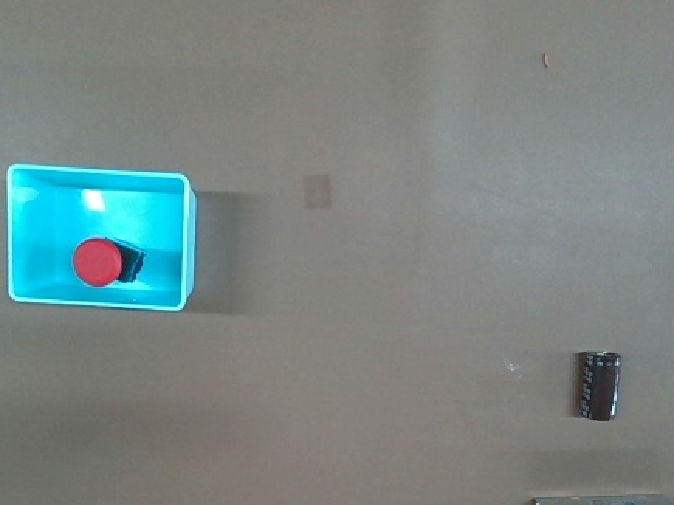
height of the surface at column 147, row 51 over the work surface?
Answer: It's 0mm up.
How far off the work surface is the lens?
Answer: It's 557mm up.
